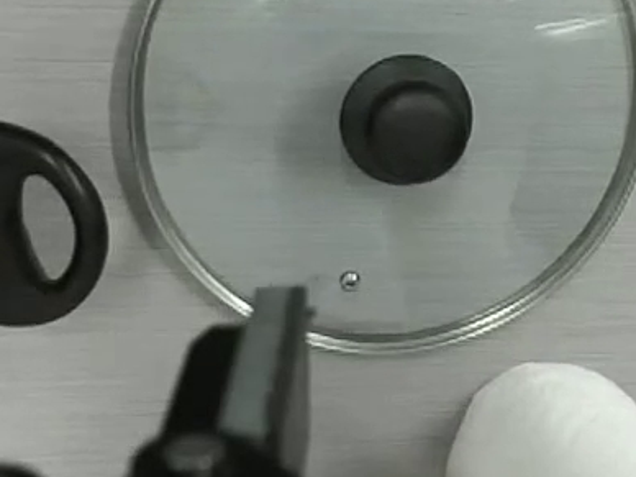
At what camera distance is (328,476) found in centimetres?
63.2

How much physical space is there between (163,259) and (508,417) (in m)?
0.183

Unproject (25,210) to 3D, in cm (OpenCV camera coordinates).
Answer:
(-13.4, -1.3, 56.6)

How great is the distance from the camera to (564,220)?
1.947 feet

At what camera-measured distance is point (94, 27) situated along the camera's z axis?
1.780ft

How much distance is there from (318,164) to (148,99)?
0.085m

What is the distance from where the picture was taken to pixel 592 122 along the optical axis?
57.7 cm

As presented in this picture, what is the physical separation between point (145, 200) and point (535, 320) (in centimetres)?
20.6

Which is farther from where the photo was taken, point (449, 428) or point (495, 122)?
point (449, 428)

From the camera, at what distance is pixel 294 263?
588 mm

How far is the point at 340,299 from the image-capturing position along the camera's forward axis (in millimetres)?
596

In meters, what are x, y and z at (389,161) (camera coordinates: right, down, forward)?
(0.032, -0.034, 0.524)

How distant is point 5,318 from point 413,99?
18.8 cm

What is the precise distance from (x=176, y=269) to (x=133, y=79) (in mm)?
97

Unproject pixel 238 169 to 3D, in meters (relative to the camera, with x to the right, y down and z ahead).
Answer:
(-0.037, -0.033, 0.570)

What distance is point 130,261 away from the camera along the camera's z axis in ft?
1.906

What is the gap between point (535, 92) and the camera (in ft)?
1.869

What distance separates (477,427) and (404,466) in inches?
2.12

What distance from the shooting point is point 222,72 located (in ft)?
1.816
